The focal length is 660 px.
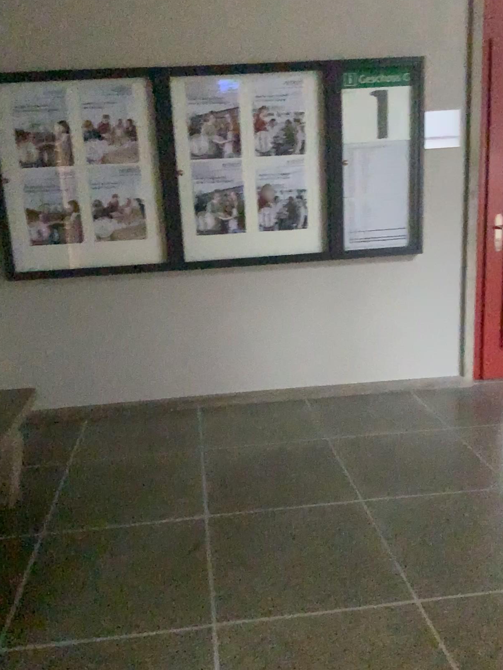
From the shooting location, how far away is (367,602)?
2193 millimetres

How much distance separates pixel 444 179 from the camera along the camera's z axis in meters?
3.97

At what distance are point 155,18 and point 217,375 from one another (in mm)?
2088

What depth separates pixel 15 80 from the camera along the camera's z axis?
361cm

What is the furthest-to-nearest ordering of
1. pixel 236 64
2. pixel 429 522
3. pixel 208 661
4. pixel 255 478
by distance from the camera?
pixel 236 64 > pixel 255 478 > pixel 429 522 > pixel 208 661

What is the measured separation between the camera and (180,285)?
3.98 m

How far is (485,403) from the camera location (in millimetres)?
3928

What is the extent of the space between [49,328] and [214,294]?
3.29 ft

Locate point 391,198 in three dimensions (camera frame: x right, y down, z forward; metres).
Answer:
(0.85, -0.83, 3.97)

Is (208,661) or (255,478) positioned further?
(255,478)

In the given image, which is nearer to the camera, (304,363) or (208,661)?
(208,661)

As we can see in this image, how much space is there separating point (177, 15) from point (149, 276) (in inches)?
57.6

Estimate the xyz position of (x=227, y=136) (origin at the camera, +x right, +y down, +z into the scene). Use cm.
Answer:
(-14, -115, 379)

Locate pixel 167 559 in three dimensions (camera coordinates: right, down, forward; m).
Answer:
(-0.31, 0.84, 2.50)

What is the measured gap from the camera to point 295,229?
3.96m

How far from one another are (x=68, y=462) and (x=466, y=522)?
6.32 feet

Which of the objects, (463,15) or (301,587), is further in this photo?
(463,15)

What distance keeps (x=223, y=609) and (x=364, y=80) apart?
295 centimetres

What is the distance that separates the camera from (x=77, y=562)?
8.23ft

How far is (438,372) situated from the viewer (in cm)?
426

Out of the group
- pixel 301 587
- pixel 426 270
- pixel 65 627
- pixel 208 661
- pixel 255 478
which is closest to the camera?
pixel 208 661

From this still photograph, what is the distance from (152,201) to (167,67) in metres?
0.74

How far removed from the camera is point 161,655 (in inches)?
79.2
